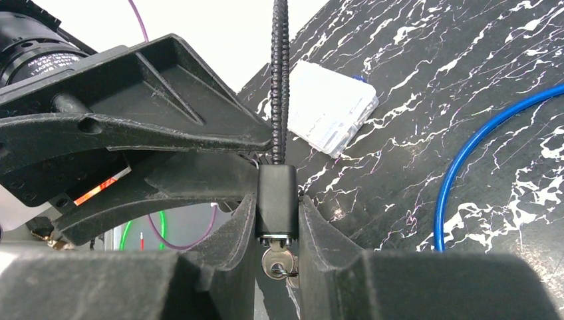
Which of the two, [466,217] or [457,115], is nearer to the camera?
[466,217]

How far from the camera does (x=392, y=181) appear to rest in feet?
1.410

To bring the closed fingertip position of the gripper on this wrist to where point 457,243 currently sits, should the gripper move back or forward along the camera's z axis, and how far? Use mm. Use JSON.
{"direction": "forward", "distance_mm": 202}

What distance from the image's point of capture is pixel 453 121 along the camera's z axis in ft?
1.354

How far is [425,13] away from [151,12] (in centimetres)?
55.7

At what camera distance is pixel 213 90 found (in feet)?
0.494

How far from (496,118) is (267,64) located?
1.728ft

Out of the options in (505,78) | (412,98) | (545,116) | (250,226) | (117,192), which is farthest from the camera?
(412,98)

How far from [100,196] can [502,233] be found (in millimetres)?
400

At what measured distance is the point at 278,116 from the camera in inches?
5.42

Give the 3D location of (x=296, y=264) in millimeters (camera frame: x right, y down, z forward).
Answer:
(6, 43, 121)

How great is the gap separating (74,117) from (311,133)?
1.375 feet

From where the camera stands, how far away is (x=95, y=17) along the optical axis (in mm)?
588

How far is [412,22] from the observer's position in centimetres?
52.9

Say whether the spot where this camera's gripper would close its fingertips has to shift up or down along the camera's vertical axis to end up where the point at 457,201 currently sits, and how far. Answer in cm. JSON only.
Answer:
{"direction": "down", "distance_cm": 3.2}

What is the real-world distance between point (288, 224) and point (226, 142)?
1.80 inches

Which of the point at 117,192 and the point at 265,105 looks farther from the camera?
the point at 265,105

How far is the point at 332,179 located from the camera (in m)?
0.494

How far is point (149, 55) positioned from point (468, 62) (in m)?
0.466

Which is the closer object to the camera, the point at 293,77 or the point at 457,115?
the point at 457,115

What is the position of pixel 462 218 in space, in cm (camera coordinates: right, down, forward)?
(22.5, 6.9, 35.9)

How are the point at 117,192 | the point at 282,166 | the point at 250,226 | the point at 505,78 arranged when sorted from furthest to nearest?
the point at 505,78, the point at 117,192, the point at 282,166, the point at 250,226

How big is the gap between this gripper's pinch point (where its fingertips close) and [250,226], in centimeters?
4.7

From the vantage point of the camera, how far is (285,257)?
0.121 m

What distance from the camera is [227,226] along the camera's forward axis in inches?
3.87

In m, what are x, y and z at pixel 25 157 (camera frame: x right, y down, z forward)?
(-0.105, -0.002, 0.117)

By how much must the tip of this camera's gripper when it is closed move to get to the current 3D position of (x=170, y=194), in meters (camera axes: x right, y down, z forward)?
(-0.057, 0.001, 0.016)
